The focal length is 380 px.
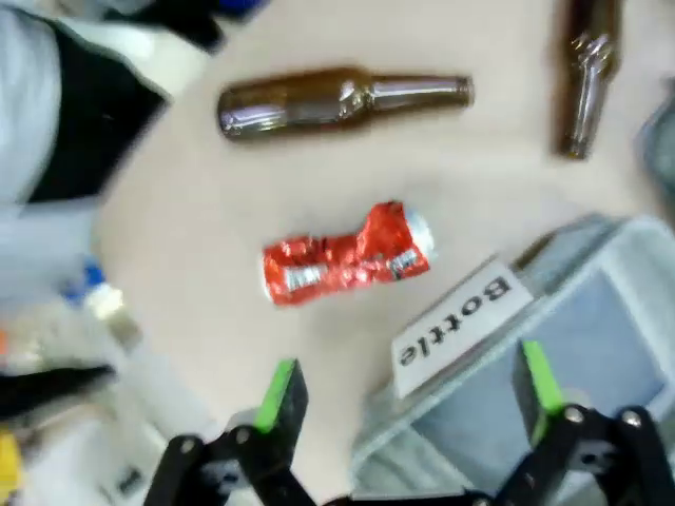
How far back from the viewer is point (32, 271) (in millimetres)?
391

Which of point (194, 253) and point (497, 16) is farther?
point (194, 253)

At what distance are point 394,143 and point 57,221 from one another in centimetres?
41.3

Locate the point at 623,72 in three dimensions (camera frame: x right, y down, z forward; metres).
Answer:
(0.252, -0.164, 0.239)

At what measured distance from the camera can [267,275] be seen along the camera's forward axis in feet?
0.907

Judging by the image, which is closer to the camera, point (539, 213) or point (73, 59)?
point (539, 213)

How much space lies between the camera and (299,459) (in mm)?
347

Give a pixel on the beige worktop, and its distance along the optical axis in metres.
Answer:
(212,265), 0.348 metres

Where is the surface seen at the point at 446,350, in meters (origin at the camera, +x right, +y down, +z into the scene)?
(0.071, 0.060, 0.238)

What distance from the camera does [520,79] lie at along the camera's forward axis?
0.266 meters

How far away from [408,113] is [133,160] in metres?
0.287

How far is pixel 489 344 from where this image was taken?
0.215 metres

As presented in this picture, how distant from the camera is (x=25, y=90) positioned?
273mm

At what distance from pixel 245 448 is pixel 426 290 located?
23.4 cm

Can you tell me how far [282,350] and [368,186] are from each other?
0.164 metres

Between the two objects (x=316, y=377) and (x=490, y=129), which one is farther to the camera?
(x=316, y=377)

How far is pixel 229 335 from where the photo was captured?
351mm

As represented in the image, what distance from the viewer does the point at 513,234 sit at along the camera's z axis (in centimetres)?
28.1
